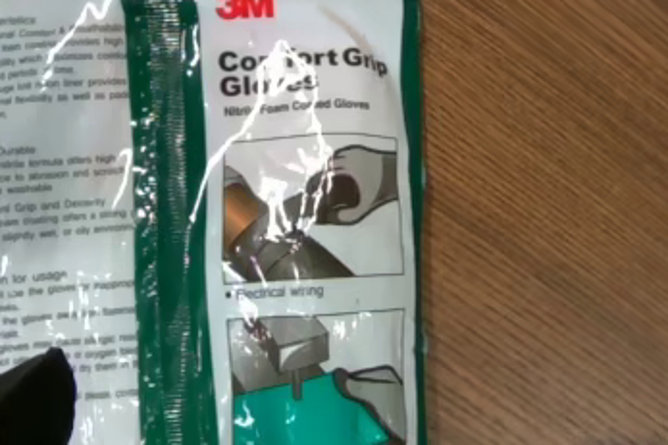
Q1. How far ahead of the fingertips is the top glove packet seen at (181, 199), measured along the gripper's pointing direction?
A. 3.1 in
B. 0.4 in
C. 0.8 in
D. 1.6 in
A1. A

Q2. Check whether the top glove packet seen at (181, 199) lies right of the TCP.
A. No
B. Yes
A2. A

